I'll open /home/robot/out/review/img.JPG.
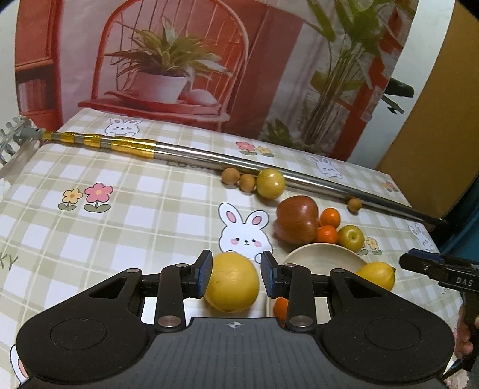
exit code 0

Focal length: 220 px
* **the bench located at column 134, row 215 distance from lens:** 10.3 inches
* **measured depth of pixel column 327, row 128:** 27.7 inches
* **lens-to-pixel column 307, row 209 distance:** 10.7 inches
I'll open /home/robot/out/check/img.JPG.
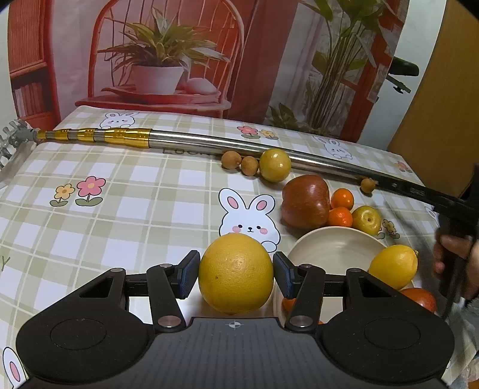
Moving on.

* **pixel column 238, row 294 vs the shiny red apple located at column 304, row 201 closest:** pixel column 238, row 294
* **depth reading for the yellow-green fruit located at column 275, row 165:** 11.7 inches
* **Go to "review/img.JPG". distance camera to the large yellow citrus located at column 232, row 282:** 7.2 inches
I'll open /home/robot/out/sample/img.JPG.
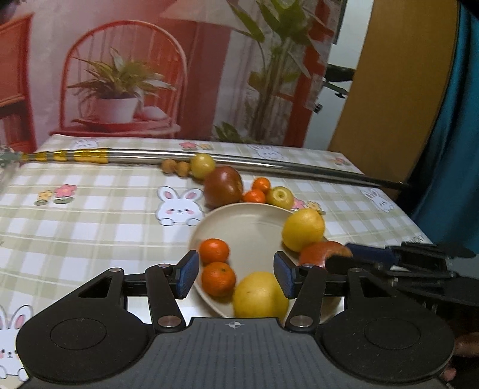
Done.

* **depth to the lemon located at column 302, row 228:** 10.7 inches
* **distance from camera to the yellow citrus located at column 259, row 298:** 7.1 inches
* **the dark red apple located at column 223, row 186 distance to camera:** 12.6 inches
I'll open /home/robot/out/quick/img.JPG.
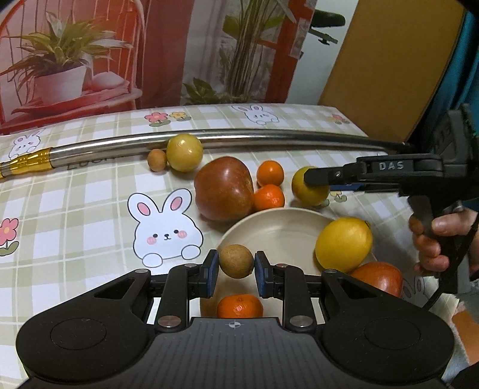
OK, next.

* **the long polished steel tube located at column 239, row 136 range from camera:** 12.6 inches
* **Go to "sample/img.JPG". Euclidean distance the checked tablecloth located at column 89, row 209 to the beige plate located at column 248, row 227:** 9.6 inches
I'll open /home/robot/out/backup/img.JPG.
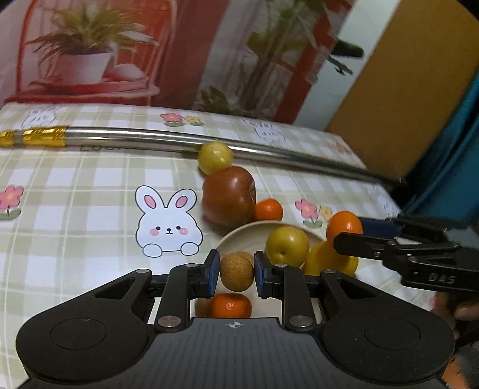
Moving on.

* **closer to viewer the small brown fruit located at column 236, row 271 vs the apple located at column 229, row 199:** the small brown fruit
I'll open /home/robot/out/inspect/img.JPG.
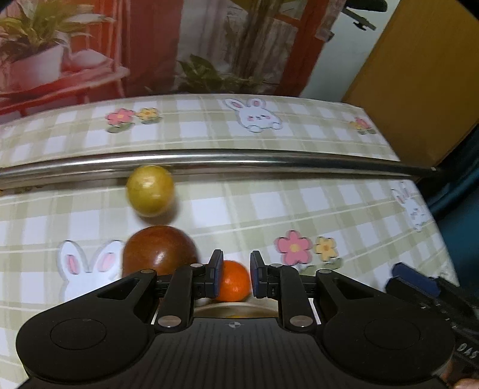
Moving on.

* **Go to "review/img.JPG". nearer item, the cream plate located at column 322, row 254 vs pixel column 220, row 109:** the cream plate located at column 322, row 254
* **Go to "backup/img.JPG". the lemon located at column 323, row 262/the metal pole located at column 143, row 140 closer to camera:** the lemon
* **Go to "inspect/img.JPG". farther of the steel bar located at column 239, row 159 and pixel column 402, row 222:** pixel column 402, row 222
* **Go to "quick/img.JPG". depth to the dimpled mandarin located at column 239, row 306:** 5.9 inches
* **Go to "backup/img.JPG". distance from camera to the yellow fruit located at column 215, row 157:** 11.2 inches
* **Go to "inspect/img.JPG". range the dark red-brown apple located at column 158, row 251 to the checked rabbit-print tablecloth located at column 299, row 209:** 6.8 inches
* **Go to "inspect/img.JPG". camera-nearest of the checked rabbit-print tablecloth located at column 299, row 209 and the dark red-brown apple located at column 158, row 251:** the dark red-brown apple
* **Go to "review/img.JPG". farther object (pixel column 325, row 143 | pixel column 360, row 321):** pixel column 325, row 143
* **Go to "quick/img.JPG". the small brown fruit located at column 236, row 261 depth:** 5.8 inches
